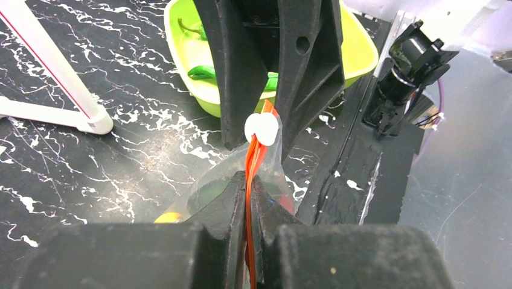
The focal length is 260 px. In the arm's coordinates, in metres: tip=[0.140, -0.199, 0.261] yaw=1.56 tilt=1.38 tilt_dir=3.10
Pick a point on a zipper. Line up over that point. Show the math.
Zipper: at (254, 159)
Spot straight below the gripper: (247, 178)
Offset right in the picture ≈ 0.000 m
Offset up in the picture ≈ -0.001 m
Picture right, in the arm's axes = (cos(yaw), sin(yaw)) = (cos(1.56), sin(1.56)) = (0.011, 1.000)
Picture up, in the arm's axes = (-sin(yaw), cos(yaw)) = (-1.000, 0.011)
Move = offset right × picture right + offset up × picture up = 0.000 × (0.011, 1.000) + (-0.001) × (-1.000, 0.011) = (0.001, 0.000) m
Target = tip + move = (0.140, -0.199) + (0.001, 0.000) = (0.141, -0.199) m
Distance to move = √(0.001² + 0.000²) = 0.001 m
Lined up before moving (within 0.02 m)? 0.001 < 0.02, so yes
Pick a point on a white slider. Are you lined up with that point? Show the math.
White slider: at (261, 128)
Spot straight below the gripper: (247, 178)
Offset right in the picture ≈ 0.003 m
Offset up in the picture ≈ 0.012 m
Picture right, in the arm's axes = (cos(yaw), sin(yaw)) = (cos(1.56), sin(1.56)) = (0.011, 1.000)
Picture up, in the arm's axes = (-sin(yaw), cos(yaw)) = (-1.000, 0.011)
Move = offset right × picture right + offset up × picture up = 0.003 × (0.011, 1.000) + 0.012 × (-1.000, 0.011) = (-0.012, 0.003) m
Target = tip + move = (0.140, -0.199) + (-0.012, 0.003) = (0.128, -0.196) m
Distance to move = √((-0.012)² + 0.003²) = 0.012 m
Lined up (within 0.02 m)? 0.012 < 0.02, so yes
